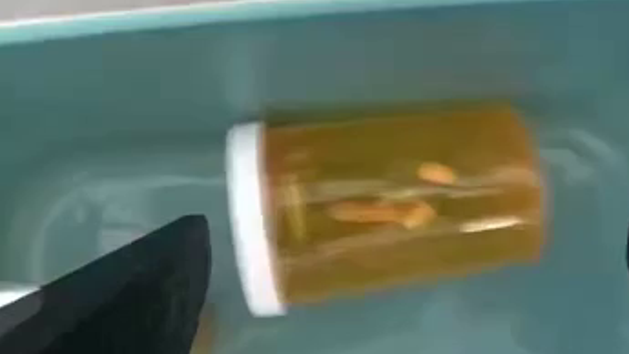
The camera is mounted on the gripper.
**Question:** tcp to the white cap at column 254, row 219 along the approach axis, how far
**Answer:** 0.9 centimeters.

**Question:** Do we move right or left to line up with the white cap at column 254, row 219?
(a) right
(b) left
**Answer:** b

